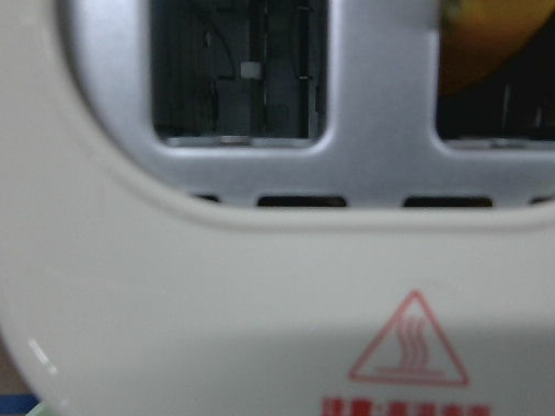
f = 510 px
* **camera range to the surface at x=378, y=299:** 7.4 cm
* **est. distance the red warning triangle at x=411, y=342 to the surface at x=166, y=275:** 3.8 cm
